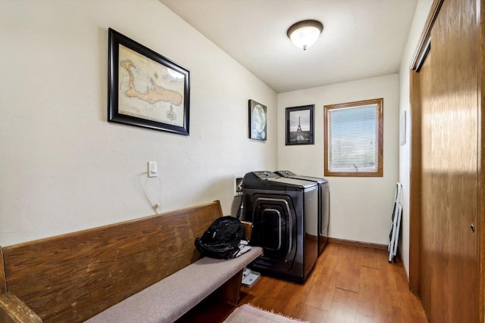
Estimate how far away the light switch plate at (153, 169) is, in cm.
167.6
